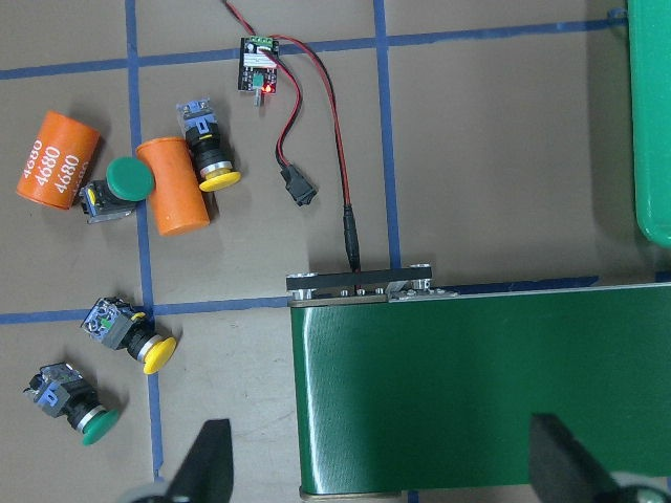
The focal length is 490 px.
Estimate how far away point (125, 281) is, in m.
0.470
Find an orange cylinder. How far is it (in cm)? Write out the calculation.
Location: (59, 157)
Edges: (41, 204), (74, 121)
Size in the image = sqrt((74 - 41)^2 + (204 - 121)^2) = 89 px
True size: about 8.0 cm
Depth = focal length * true size / size in the image = 490 * 8.0 / 89 = 44.0 cm
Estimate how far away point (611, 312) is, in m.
0.384
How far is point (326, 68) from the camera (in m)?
0.463
